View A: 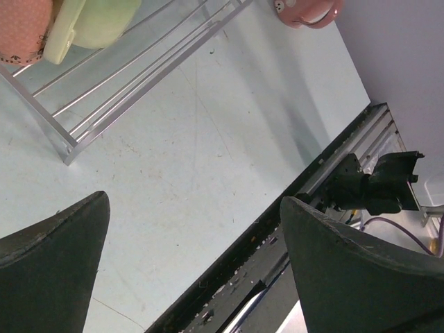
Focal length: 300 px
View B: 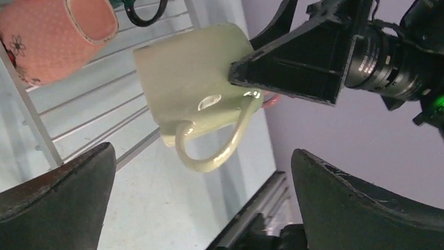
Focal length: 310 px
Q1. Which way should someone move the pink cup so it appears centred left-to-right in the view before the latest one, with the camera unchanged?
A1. right

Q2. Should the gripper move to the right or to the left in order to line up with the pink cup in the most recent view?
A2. left

